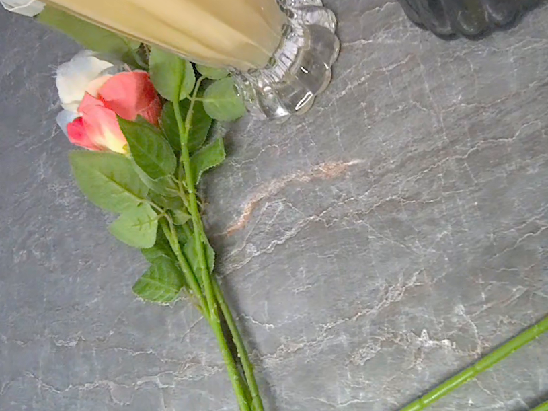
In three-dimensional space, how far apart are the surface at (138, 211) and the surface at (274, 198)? That's roughly 11.1 centimetres.
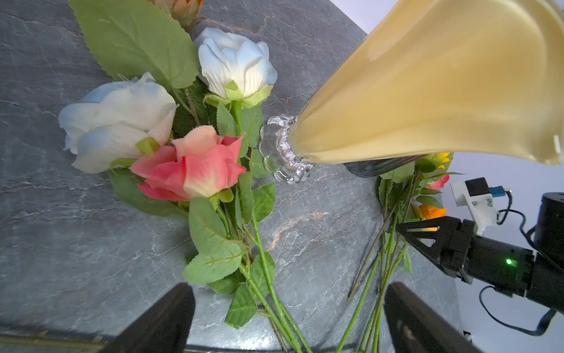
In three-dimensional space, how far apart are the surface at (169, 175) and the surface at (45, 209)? That's roughly 8.9 centimetres.
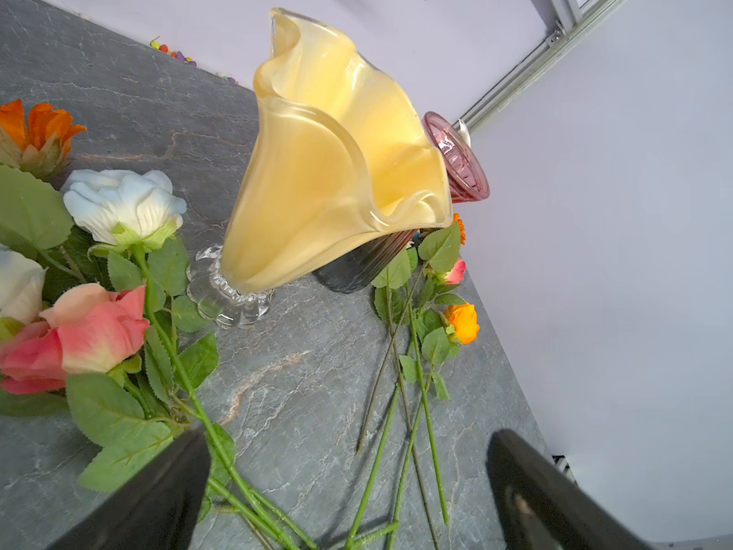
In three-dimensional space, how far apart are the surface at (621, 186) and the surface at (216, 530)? That's roughly 76.5 centimetres.
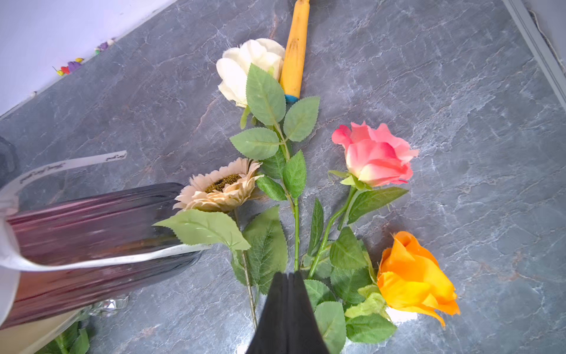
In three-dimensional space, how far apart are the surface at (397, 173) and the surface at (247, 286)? That's roughly 19.9 centimetres.
